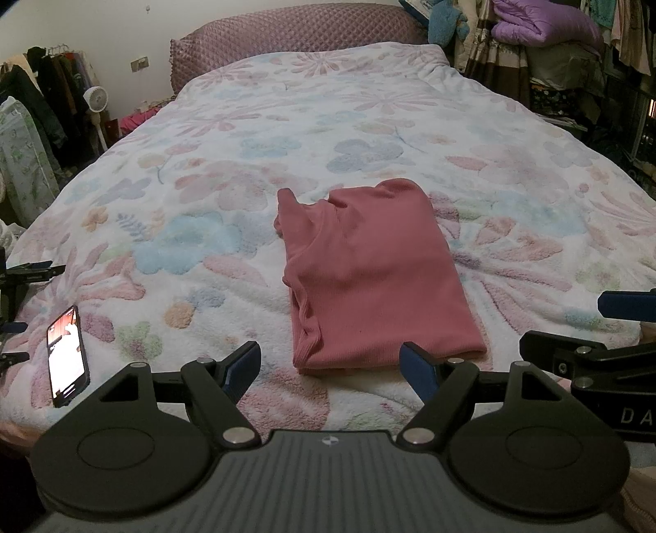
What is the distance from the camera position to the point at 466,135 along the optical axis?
27.17 inches

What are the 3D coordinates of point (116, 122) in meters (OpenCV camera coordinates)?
(-1.829, -1.314, 1.912)

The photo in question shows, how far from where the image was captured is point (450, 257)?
33.9 centimetres

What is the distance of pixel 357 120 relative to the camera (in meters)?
0.79

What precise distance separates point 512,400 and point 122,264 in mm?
496

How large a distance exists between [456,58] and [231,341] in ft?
7.51

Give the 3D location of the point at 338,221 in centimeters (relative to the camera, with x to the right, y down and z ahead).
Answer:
(1.1, -6.4, 36.1)

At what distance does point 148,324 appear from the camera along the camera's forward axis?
0.970ft

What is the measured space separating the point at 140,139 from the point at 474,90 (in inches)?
55.19

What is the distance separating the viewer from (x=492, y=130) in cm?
72.2

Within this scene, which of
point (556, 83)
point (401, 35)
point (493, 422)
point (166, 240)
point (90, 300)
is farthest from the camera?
point (401, 35)

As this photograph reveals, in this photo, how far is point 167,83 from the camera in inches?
74.29

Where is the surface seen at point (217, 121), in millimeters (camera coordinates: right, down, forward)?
(-399, -551, 945)

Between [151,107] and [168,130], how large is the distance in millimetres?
1454

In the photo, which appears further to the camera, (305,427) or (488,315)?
(488,315)

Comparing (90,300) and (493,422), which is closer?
(493,422)

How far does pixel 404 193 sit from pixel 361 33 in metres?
1.93

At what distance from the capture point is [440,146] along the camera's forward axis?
0.64 metres

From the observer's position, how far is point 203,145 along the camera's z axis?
75.8 centimetres

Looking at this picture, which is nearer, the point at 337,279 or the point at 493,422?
the point at 493,422

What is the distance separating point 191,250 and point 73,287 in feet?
0.75

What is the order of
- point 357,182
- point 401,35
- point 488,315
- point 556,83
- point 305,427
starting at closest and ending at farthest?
point 305,427, point 488,315, point 357,182, point 556,83, point 401,35

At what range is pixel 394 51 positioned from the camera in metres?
1.42
